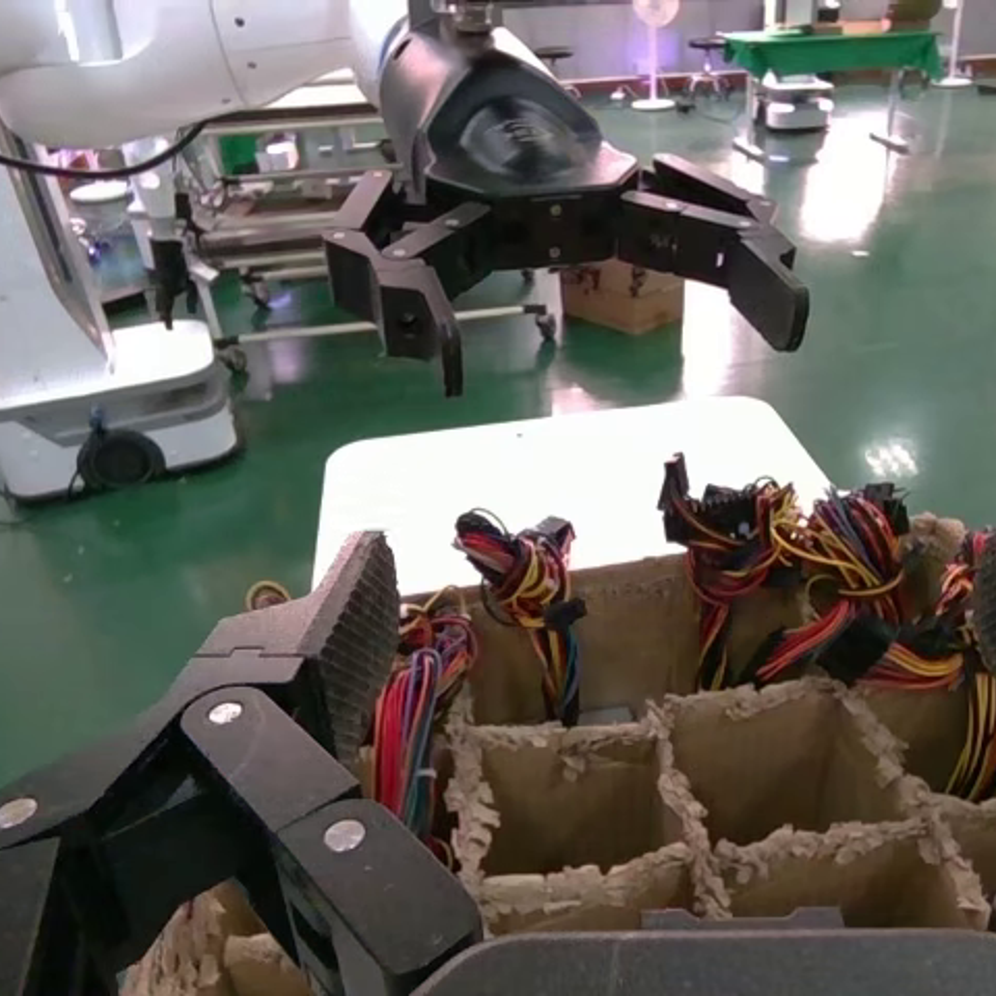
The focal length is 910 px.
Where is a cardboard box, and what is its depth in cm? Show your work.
Pixel: (619, 295)
Edge pixels: (563, 282), (683, 312)
Size in the image = sqrt((683 - 563)^2 + (312 - 282)^2) = 124 px
Physical size: about 46.1 cm
Depth = focal length * physical size / size in the image = 910 * 46.1 / 124 = 338.3 cm
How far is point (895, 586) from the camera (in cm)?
47.4
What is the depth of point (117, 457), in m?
2.404
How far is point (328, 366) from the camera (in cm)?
315.0
